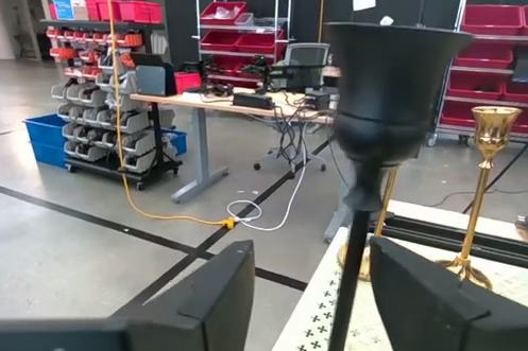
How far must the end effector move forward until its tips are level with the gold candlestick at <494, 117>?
159 millimetres.

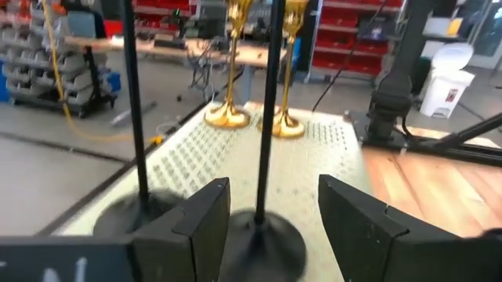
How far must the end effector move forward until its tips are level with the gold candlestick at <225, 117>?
243 millimetres.

